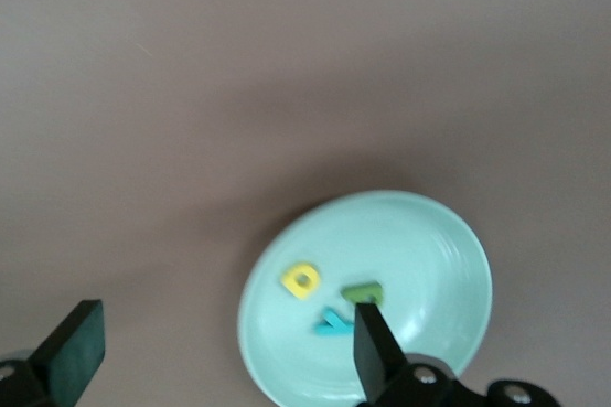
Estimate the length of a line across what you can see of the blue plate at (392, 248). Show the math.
Real size ≈ 19.6 cm
Edges: (239, 346), (484, 254)
Apparent size = √((484 - 239)² + (346 - 254)²) = 262 px
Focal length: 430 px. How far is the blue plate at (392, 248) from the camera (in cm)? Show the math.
Depth = focal length · real size / apparent size = 430 · 19.6 / 262 = 32.2 cm
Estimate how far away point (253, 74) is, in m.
0.29
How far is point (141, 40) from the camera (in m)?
0.28
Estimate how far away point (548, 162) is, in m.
0.34
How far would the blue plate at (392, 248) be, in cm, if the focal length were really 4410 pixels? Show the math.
Depth = focal length · real size / apparent size = 4410 · 19.6 / 262 = 329.9 cm
